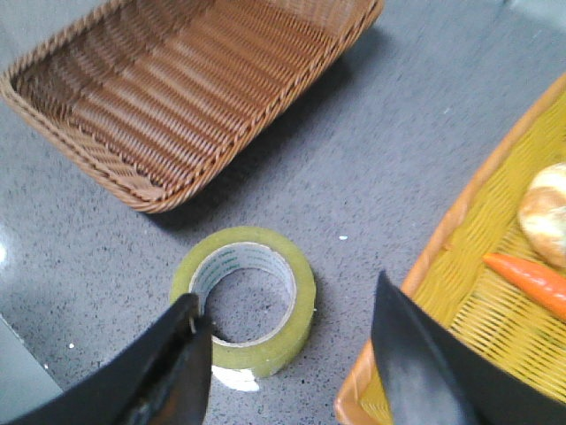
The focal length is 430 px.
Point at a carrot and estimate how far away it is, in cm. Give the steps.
Pixel: (530, 277)
Endpoints: (523, 290), (542, 264)
Apparent size = sqrt((542 - 523)^2 + (290 - 264)^2) = 32 px
Real size ≈ 2.5 cm
Depth = focal length * real size / apparent size = 430 * 2.5 / 32 = 33.6 cm
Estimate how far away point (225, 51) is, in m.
0.51
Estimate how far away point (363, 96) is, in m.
0.49
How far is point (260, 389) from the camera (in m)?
0.34
